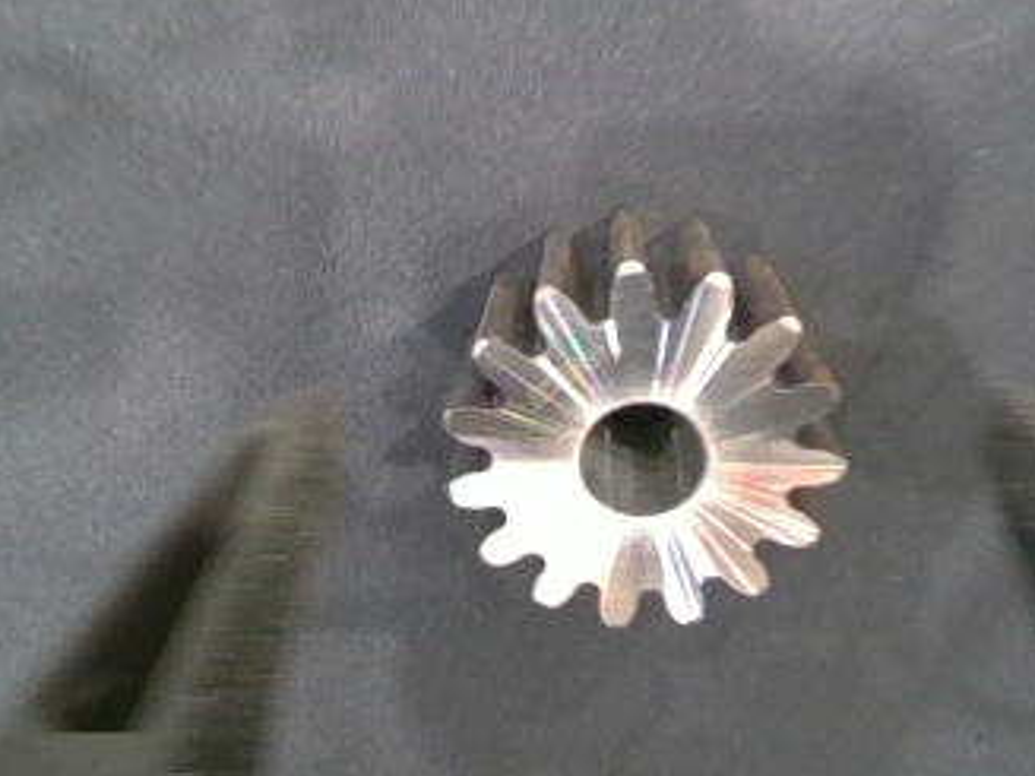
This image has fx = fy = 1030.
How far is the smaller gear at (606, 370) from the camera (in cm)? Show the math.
Real size ≈ 5.0 cm
Opposite edges: (541, 248), (716, 578)
Apparent size = √((716 − 541)² + (578 − 248)²) = 374 px
Depth = focal length × real size / apparent size = 1030 × 5.0 / 374 = 13.8 cm
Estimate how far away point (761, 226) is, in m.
0.14
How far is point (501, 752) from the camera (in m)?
0.18
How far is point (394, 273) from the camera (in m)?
0.15
